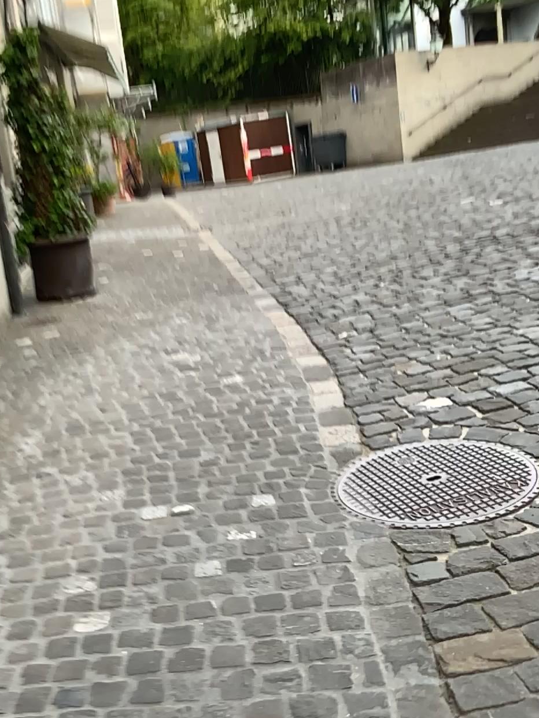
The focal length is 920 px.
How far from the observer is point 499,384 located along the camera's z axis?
4131 mm

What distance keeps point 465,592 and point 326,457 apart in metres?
1.14

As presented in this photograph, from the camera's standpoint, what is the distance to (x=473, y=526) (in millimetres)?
2920

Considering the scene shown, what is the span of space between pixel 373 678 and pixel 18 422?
2557mm

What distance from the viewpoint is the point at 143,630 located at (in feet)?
8.25

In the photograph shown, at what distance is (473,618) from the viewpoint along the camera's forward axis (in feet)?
8.07

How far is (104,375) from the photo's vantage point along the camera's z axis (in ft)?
16.2

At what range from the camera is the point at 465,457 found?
11.3ft

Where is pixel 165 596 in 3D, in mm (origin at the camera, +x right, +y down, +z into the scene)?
(-301, 688, 2680)

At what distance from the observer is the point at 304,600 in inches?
103

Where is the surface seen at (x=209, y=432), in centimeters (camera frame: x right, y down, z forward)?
(-26, 32, 400)

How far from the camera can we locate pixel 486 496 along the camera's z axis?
3.12 m

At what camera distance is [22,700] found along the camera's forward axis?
7.43 ft

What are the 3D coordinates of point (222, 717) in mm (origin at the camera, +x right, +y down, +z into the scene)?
(-110, 828, 2150)
